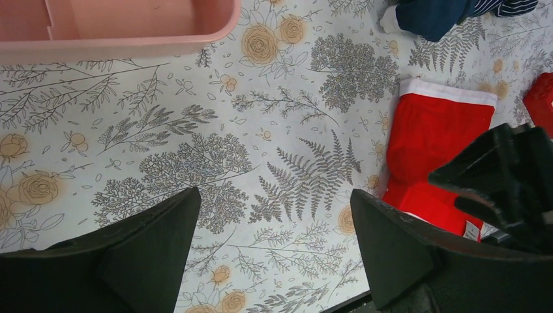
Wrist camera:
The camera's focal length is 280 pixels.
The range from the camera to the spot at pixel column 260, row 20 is 29 centimetres.
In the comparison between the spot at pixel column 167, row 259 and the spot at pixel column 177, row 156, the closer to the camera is the spot at pixel column 167, row 259.
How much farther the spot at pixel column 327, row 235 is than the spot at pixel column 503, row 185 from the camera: 15 centimetres.
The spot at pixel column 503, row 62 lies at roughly 44 centimetres from the camera.
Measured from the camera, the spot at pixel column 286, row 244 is 33 centimetres away.
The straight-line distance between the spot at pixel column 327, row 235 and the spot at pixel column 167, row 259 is 27 centimetres.
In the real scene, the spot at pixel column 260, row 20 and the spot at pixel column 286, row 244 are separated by 25 centimetres, point to point.
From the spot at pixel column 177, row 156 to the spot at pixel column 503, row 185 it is 27 centimetres.
